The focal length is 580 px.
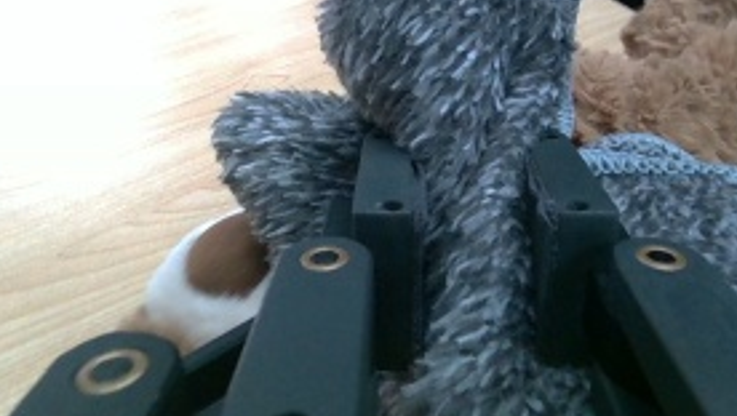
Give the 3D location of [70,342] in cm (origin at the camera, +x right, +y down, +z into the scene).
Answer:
(-10.4, 4.7, 21.8)

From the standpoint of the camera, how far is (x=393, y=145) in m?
0.101

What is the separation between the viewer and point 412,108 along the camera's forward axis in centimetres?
10.0

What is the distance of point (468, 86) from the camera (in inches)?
3.84

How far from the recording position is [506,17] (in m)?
0.100

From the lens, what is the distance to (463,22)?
98mm

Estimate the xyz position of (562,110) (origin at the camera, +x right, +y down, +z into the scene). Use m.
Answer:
(0.037, -0.018, 0.105)

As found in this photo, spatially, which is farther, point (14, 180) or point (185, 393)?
point (14, 180)

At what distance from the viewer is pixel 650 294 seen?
0.219ft

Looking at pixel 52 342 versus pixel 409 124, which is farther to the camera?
pixel 52 342

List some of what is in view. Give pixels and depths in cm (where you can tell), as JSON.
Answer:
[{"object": "bear", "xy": [724, 62]}, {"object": "grey cloth", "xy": [473, 62], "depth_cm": 9.8}]

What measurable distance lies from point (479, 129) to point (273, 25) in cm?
31.0

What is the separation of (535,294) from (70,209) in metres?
0.226

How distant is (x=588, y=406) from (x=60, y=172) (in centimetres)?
25.5

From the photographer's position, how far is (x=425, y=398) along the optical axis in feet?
0.274

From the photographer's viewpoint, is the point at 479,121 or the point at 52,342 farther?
the point at 52,342

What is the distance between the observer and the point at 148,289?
219 millimetres
